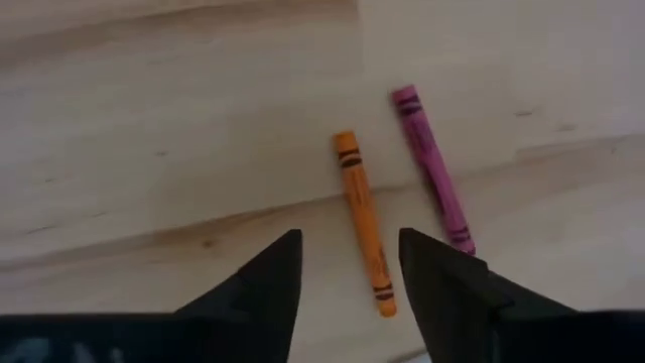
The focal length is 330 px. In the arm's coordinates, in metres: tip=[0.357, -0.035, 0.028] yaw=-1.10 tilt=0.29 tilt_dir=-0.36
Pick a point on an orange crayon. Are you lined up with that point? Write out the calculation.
Orange crayon: at (355, 177)
Going straight down, the gripper lands at: (333, 218)
Gap right in the picture ≈ 0.007 m
Gap up in the picture ≈ 0.018 m
Picture right, in the arm's axes = (cos(yaw), sin(yaw)) = (cos(-1.10), sin(-1.10)) = (0.454, -0.891)
Picture up, in the arm's axes = (-sin(yaw), cos(yaw)) = (0.891, 0.454)
Move = gap right × picture right + gap up × picture up = 0.007 × (0.454, -0.891) + 0.018 × (0.891, 0.454) = (0.019, 0.002) m
Target = tip + move = (0.357, -0.035) + (0.019, 0.002) = (0.376, -0.033) m
Length of the move = √(0.019² + 0.002²) = 0.019 m
Lined up (within 0.02 m)? 0.019 < 0.02, so yes
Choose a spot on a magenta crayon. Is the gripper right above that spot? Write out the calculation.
Magenta crayon: at (421, 142)
Going straight down, the gripper lands at: (333, 218)
Gap right in the picture ≈ 0.036 m
Gap up in the picture ≈ 0.032 m
Picture right, in the arm's axes = (cos(yaw), sin(yaw)) = (cos(-1.10), sin(-1.10)) = (0.454, -0.891)
Picture up, in the arm's axes = (-sin(yaw), cos(yaw)) = (0.891, 0.454)
Move = gap right × picture right + gap up × picture up = 0.036 × (0.454, -0.891) + 0.032 × (0.891, 0.454) = (0.045, -0.018) m
Target = tip + move = (0.357, -0.035) + (0.045, -0.018) = (0.402, -0.053) m
Length of the move = √(0.045² + (-0.018)²) = 0.048 m
Lined up (within 0.02 m)? 0.048 ≥ 0.02, so no
